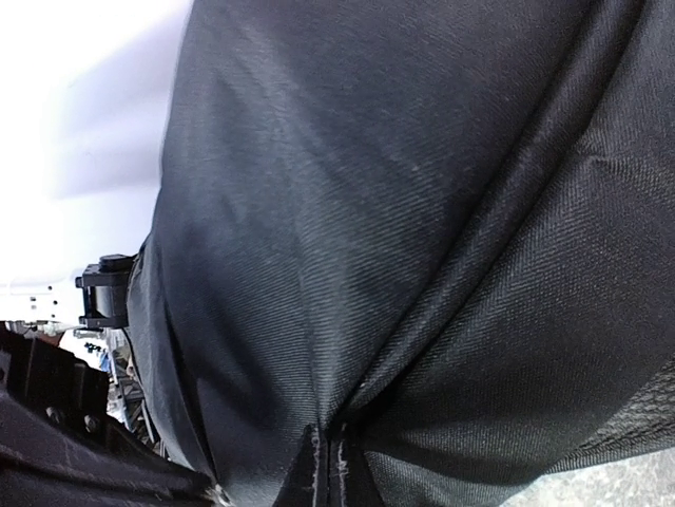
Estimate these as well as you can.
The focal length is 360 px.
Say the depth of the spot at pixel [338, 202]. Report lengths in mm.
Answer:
around 100 millimeters
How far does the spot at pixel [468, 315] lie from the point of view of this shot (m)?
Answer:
around 0.094 meters
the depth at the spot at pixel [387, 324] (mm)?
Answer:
around 95 millimeters
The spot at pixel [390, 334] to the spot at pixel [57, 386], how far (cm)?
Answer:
around 14.2 centimeters
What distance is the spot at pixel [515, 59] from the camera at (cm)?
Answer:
around 8.1 centimeters
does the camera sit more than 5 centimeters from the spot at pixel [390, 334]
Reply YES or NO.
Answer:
YES
